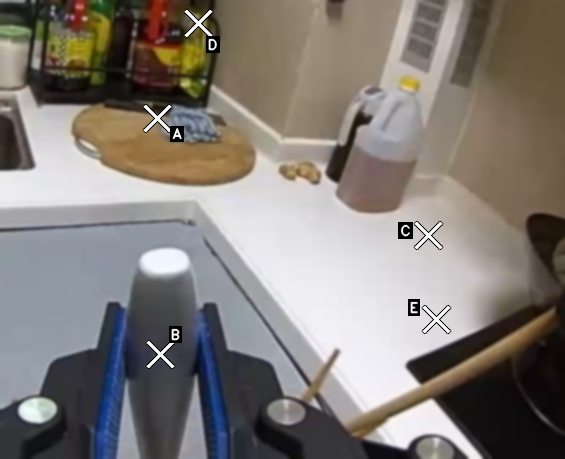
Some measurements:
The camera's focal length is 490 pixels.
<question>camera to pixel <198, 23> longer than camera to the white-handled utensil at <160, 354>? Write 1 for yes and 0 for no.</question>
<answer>1</answer>
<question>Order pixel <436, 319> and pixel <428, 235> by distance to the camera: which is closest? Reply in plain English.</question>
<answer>Pixel <436, 319>.</answer>
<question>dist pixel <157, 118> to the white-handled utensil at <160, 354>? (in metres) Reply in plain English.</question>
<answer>Roughly 0.922 meters.</answer>
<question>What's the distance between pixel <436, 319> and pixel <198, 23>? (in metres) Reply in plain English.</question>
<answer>Roughly 0.811 meters in a straight line.</answer>
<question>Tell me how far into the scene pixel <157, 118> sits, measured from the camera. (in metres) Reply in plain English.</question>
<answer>0.960 meters, roughly.</answer>
